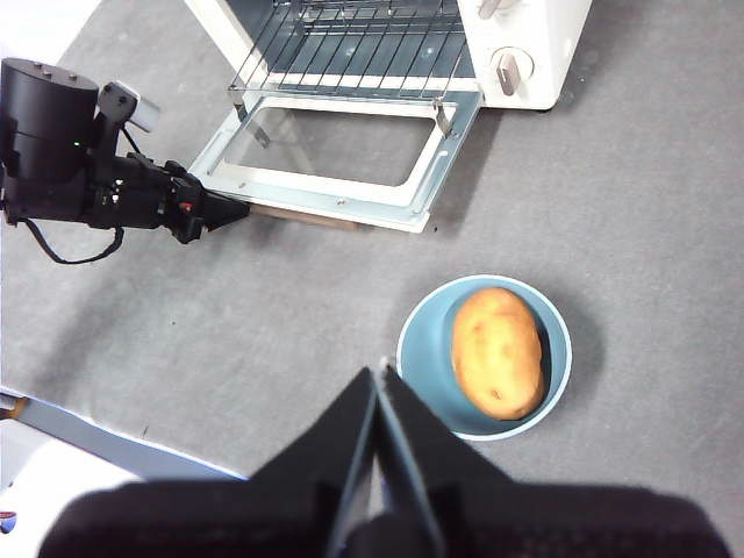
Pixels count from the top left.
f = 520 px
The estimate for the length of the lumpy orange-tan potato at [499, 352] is 9.3 cm.
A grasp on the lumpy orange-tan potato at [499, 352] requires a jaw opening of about 6.3 cm.
